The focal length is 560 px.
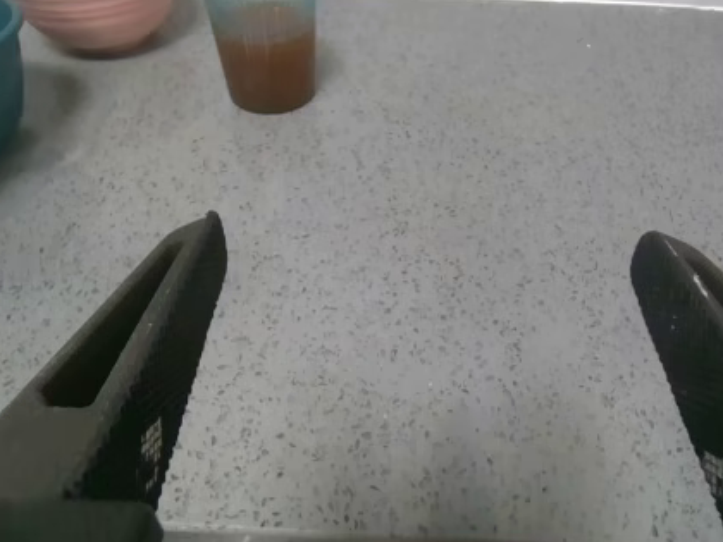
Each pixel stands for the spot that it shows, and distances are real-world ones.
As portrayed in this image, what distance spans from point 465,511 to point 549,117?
0.325 meters

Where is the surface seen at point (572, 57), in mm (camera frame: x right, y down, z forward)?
(197, -199, 512)

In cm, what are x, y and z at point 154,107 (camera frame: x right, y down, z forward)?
(-16.6, -13.1, 45.1)

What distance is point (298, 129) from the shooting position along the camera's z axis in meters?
0.430

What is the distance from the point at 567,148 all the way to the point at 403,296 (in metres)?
0.195

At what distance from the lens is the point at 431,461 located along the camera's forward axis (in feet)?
0.827

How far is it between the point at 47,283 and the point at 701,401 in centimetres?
33.5

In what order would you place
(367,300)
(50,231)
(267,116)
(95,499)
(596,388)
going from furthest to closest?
(267,116) > (50,231) > (367,300) > (596,388) > (95,499)

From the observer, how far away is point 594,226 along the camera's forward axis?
35.8 centimetres

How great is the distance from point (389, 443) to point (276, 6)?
29.6cm

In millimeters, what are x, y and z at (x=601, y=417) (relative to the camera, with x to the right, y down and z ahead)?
(116, 71, 266)

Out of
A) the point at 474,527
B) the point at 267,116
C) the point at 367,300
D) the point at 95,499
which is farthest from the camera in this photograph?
the point at 267,116

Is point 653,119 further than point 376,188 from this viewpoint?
Yes

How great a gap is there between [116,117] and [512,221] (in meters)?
0.314

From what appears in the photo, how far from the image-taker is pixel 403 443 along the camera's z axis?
0.849 ft

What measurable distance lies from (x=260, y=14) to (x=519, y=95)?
8.70 inches

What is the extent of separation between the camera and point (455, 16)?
0.570m

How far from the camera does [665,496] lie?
0.788ft

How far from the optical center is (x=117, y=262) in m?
0.337

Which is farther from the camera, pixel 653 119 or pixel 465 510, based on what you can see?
pixel 653 119

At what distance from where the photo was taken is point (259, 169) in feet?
1.308

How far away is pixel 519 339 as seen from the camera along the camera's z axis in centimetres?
29.7

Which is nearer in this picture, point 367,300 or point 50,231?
point 367,300
